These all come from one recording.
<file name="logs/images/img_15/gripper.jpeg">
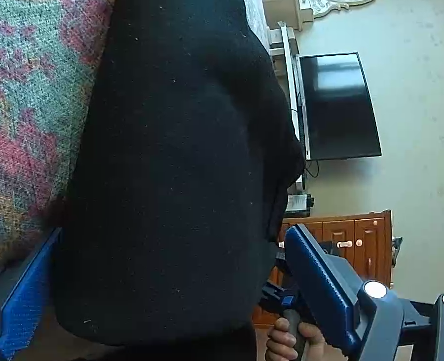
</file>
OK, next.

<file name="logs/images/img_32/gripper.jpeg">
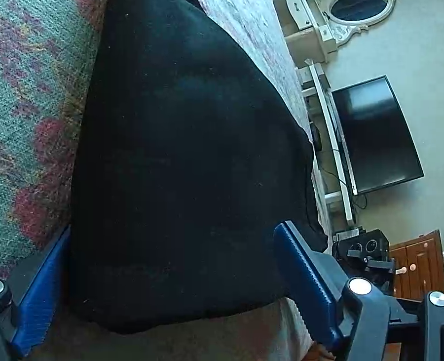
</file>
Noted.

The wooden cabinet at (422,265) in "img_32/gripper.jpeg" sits 1.4 metres from the camera.
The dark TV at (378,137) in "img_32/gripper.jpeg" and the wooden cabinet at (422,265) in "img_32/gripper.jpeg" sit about 0.9 metres from each other.
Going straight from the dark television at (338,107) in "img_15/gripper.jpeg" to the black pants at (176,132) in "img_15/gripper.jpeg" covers 2.1 metres.
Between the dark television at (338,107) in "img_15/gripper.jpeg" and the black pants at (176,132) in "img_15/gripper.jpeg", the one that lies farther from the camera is the dark television.
